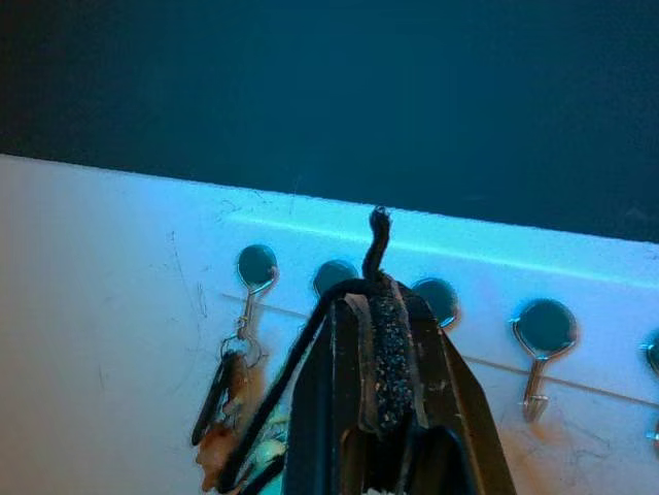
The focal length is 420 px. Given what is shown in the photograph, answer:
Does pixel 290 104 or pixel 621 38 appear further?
pixel 290 104

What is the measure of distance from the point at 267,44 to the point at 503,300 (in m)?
0.169

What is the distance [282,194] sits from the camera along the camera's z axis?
8.26 inches

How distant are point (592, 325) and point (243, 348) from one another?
15.3cm

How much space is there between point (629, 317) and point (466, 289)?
57mm

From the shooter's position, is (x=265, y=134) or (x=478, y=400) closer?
(x=478, y=400)

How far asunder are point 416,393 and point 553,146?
134 mm

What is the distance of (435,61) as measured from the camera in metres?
0.183

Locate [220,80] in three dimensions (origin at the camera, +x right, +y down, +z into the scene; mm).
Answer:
(-59, -87, 225)

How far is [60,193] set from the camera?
27.8 cm

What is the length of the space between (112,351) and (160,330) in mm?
38

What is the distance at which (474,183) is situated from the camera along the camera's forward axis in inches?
6.83

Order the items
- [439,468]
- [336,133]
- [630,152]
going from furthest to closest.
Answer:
1. [336,133]
2. [630,152]
3. [439,468]

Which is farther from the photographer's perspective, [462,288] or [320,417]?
[462,288]

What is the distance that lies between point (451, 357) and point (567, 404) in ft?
0.352

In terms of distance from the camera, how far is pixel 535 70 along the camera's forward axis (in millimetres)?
168

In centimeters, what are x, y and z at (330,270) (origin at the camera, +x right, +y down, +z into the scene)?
(0.0, 1.3, 19.8)

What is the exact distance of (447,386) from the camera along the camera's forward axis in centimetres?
7.3

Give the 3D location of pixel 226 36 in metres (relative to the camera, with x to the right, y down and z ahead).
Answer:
(-0.056, -0.111, 0.225)

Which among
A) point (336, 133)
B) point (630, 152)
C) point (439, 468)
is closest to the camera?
point (439, 468)

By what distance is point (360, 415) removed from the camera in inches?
2.68

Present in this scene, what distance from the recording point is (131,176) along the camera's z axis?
0.830 ft

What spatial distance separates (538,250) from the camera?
16.4cm
